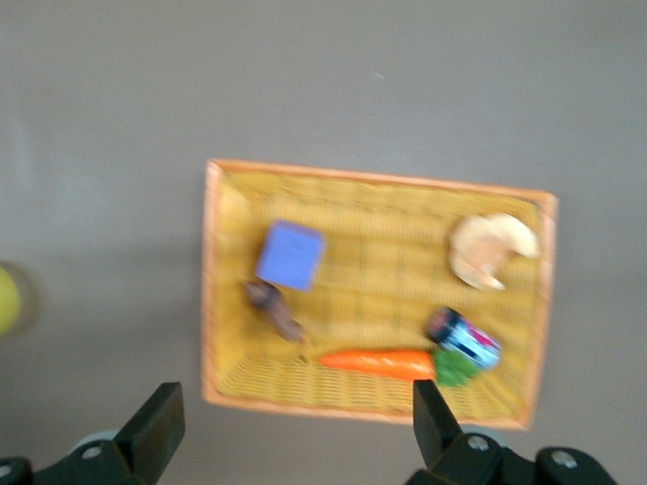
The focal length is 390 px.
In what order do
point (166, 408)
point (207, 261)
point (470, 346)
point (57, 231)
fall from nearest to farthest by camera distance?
point (166, 408) → point (207, 261) → point (470, 346) → point (57, 231)

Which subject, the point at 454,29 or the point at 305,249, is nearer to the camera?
the point at 305,249

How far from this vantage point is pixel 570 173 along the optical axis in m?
0.50

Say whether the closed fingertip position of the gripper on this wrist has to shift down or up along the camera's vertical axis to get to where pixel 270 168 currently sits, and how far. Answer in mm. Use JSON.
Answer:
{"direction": "up", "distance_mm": 143}

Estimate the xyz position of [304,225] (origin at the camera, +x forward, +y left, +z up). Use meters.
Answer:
(0.493, 0.027, 0.023)

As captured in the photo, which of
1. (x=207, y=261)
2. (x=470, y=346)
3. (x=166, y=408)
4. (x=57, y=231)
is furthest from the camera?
(x=57, y=231)

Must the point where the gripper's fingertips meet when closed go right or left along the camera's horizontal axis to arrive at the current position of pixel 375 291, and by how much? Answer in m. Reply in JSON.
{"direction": "right", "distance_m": 0.075}

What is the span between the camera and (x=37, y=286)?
50.8 cm

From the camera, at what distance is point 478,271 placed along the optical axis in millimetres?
465

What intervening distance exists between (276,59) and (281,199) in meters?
0.17

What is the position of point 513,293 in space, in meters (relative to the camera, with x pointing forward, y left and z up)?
(0.480, -0.230, -0.061)

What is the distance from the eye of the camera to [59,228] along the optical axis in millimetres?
502

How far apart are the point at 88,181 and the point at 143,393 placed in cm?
28.9

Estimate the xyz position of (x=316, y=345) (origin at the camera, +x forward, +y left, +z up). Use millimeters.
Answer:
(511, 12, -132)

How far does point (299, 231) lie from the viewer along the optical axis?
451mm

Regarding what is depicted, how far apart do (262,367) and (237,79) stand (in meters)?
0.37

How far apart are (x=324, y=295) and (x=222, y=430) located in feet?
0.77

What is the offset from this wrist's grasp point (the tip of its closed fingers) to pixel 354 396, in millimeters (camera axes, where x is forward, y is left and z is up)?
(313, -46, -127)

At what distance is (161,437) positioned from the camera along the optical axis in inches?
5.03

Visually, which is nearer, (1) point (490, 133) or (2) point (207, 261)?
(2) point (207, 261)

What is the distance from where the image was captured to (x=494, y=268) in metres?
0.47

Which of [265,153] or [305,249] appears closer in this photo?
[305,249]

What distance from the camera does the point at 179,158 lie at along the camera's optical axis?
496 millimetres

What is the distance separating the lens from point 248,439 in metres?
0.53

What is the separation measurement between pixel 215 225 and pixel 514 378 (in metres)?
0.40

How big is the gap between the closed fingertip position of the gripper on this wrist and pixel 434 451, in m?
0.06

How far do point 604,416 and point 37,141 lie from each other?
2.742 ft
